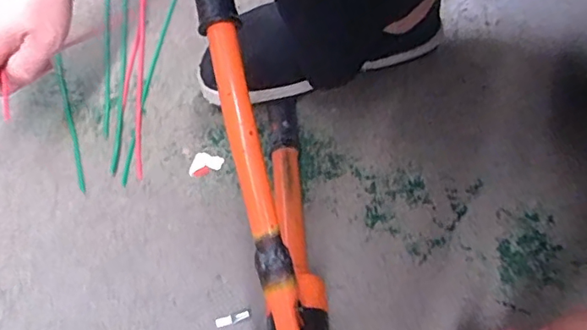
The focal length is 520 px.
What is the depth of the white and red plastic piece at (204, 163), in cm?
52.5
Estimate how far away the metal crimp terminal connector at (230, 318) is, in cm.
46.2
